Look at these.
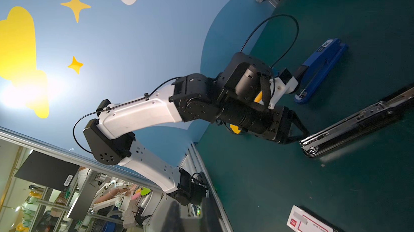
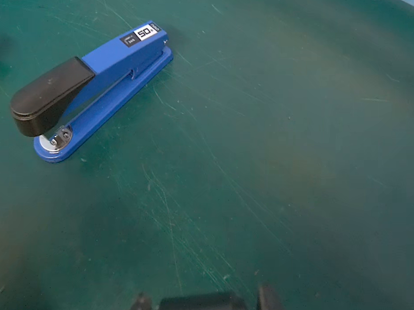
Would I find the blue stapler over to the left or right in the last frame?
left

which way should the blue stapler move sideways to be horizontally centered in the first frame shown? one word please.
left

